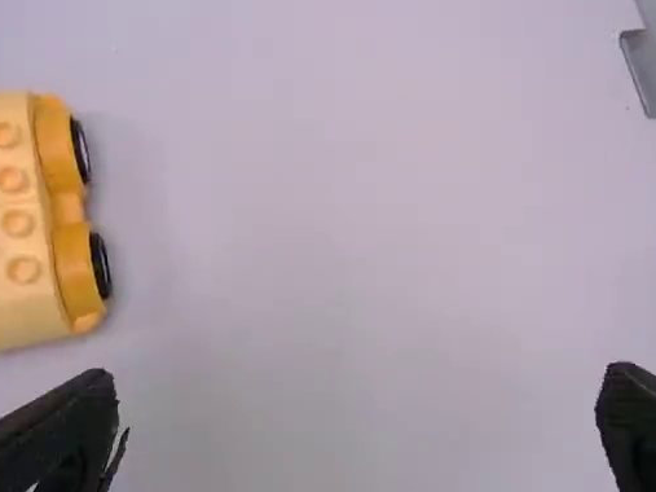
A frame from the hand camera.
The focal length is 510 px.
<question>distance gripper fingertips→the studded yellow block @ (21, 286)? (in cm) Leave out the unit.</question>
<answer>13.3</answer>
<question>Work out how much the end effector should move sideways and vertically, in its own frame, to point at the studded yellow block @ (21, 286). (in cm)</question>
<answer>left: 11.2 and down: 2.3</answer>
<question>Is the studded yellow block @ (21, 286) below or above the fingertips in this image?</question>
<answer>above</answer>
